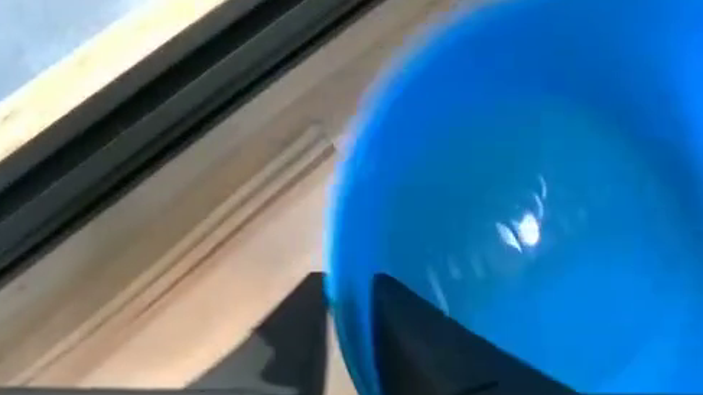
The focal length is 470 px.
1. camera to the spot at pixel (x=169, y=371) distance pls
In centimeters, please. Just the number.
12.3
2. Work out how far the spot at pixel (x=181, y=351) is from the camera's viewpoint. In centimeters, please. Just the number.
12.4
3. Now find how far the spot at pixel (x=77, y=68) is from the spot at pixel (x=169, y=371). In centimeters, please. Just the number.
8.6
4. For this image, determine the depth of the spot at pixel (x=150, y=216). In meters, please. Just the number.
0.130
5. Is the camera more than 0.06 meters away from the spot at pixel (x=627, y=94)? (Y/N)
Y.
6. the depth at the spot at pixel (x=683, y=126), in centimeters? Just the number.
12.9
